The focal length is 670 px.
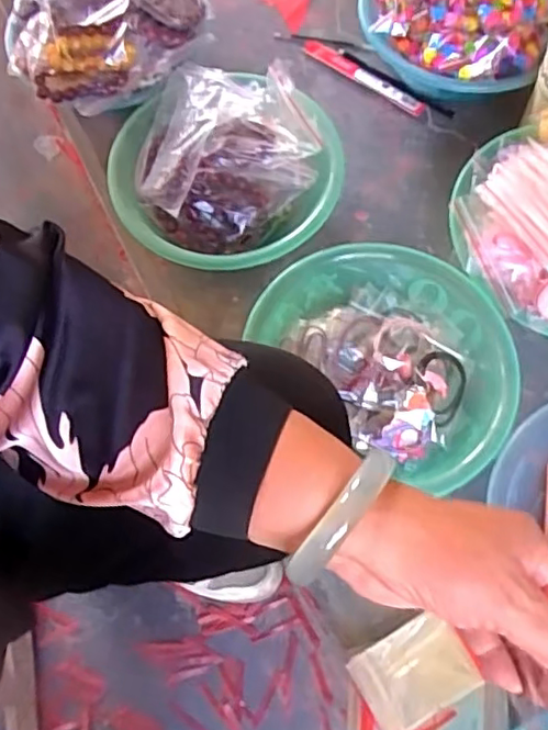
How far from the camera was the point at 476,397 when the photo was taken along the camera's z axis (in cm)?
64.4

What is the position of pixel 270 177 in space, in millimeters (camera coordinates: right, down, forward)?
(-4, -199, 697)

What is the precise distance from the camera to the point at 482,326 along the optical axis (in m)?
0.639

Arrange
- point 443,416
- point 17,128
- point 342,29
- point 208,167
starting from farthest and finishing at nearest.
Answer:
point 17,128 → point 342,29 → point 208,167 → point 443,416

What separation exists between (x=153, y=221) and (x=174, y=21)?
0.221 metres

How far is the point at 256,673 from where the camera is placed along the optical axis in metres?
0.744

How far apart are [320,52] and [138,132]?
278 millimetres

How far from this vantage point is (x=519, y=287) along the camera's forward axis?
637 mm

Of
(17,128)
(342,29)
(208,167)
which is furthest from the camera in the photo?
(17,128)

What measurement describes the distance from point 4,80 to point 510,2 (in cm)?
82.1

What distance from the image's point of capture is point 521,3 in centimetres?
71.2

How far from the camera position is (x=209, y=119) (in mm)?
670

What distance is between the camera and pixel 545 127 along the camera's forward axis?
0.656 metres

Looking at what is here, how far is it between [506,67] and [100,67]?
0.450m

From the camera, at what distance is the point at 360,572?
31.6 centimetres

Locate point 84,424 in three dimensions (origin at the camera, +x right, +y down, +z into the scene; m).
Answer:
(-0.094, 0.029, 0.326)

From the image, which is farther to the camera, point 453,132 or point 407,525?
point 453,132

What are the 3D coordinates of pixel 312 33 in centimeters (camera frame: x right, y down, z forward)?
(4.9, -42.7, 84.1)

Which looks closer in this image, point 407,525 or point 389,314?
point 407,525

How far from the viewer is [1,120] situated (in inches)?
42.76

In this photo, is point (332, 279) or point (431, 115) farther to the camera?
point (431, 115)

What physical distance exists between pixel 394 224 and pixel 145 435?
0.500 meters

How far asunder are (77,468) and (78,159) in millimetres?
823
